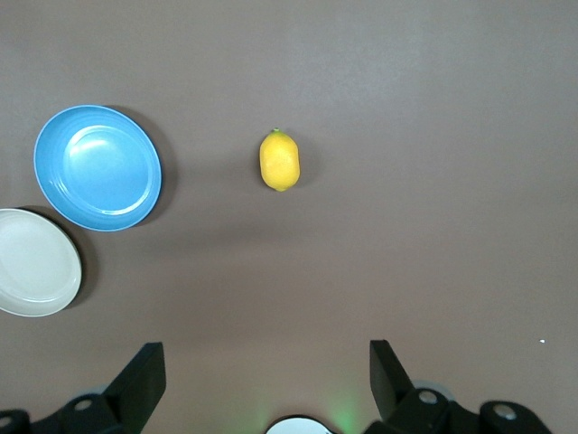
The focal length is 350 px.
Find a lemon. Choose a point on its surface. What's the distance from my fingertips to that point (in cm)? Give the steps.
Where the fingertips would meet: pixel (268, 345), depth ≈ 16.4 cm
Lemon: pixel (277, 153), depth ≈ 50.0 cm
Ahead = object depth - fingertip depth = 50.0 - 16.4 = 33.6 cm
Right of the fingertips ≈ -0.8 cm
Down from the fingertips ≈ -15.3 cm
Total distance = √(ahead² + right² + down²) = √(33.6² + (-0.8)² + (-15.3)²) = 36.9 cm
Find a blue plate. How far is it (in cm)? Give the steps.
Position in the image: (97, 165)
Opposite edges: (49, 120), (144, 215)
Span in the image = √((144 - 49)² + (215 - 120)²) = 134 px
Physical span ≈ 19.5 cm
Distance from the camera = focal length × physical span / span in the image = 350 × 19.5 / 134 = 50.9 cm
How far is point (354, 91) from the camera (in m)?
0.527
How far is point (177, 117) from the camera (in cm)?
54.1
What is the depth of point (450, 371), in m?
0.668
